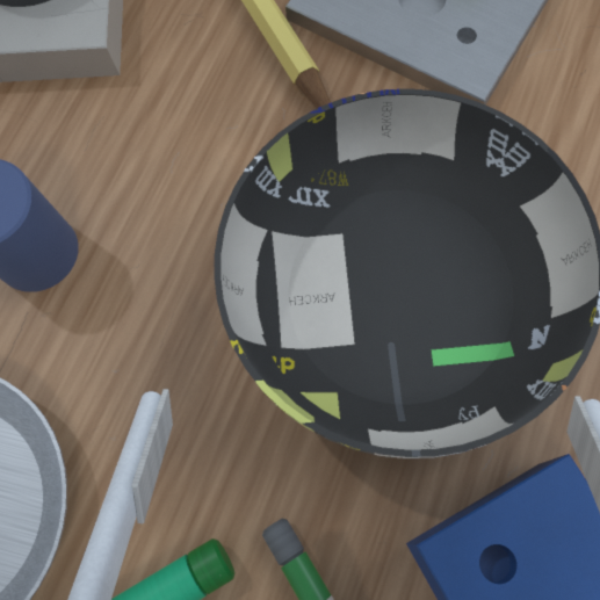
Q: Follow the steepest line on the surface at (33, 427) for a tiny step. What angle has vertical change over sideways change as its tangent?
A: 36°
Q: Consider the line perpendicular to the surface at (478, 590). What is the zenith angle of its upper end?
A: 0°
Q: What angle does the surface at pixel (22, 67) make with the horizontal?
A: 90°
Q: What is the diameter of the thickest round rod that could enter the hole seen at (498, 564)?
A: 1.0 centimeters
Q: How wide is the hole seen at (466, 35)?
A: 0.7 centimeters
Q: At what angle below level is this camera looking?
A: 72°
